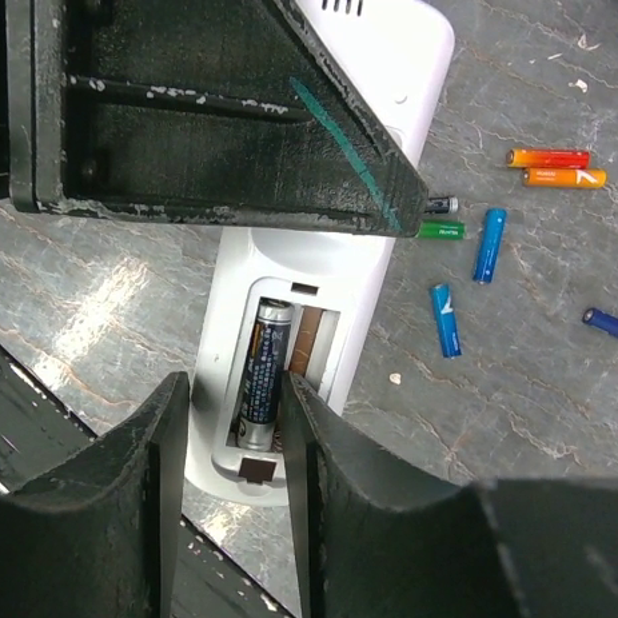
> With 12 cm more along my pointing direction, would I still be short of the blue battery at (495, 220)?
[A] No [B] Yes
[B]
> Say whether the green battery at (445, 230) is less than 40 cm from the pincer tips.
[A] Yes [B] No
[A]
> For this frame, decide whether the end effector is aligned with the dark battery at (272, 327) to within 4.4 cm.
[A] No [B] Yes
[B]
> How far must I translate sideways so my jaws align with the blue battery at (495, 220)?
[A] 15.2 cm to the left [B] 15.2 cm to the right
[B]
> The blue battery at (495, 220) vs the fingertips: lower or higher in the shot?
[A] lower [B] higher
[B]
